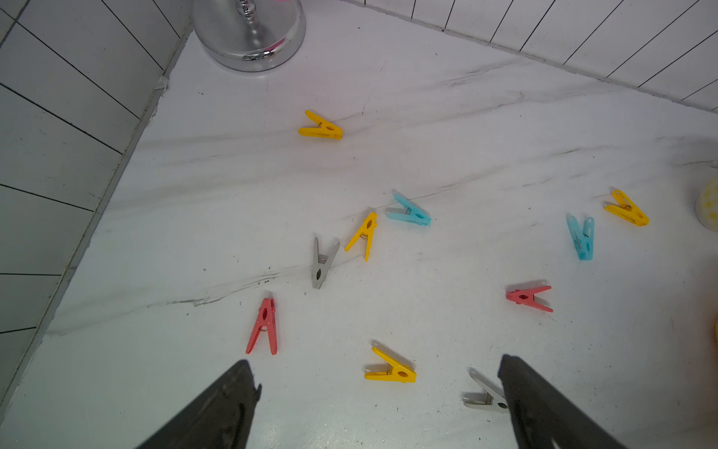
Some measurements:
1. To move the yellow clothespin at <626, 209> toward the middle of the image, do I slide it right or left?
left
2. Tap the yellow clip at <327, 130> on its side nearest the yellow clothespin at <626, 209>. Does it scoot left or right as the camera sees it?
left
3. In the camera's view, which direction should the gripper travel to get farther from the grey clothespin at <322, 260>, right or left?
right
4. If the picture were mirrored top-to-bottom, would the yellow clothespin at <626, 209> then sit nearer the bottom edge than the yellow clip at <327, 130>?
no
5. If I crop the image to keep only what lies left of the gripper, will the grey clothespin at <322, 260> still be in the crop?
yes
